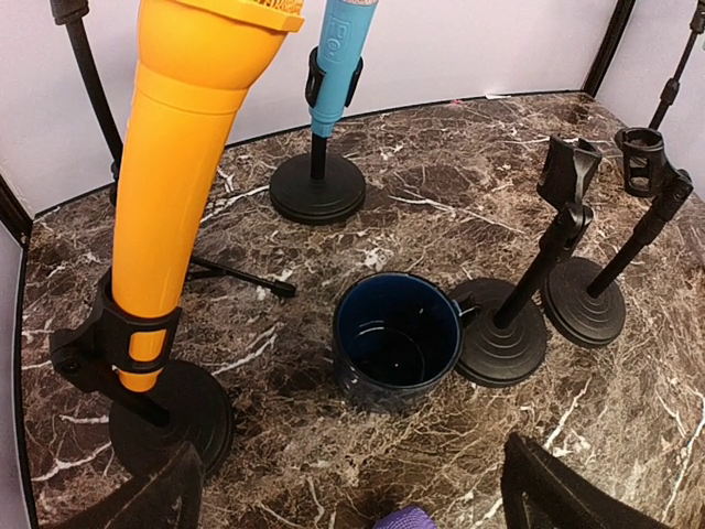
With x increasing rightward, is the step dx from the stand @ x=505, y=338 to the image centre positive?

no

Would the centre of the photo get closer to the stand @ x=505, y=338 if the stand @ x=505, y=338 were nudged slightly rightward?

no

